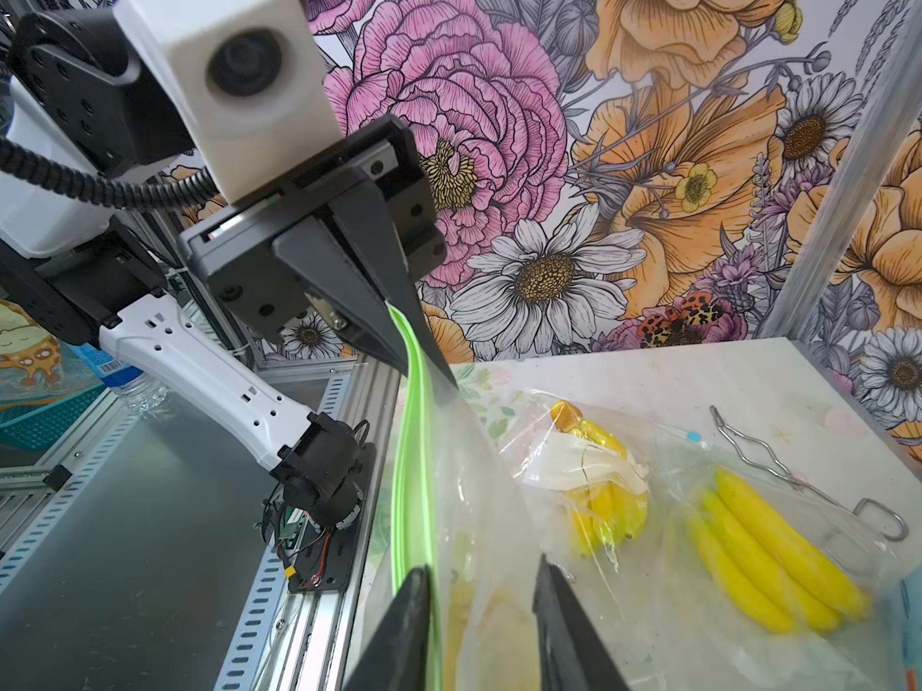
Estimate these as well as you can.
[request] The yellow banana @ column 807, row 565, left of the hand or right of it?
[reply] right
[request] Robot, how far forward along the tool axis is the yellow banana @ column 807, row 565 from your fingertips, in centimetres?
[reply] 18.4
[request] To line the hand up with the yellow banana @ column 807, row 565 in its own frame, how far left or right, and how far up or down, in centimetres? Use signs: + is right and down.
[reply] (30.0, 23.2)
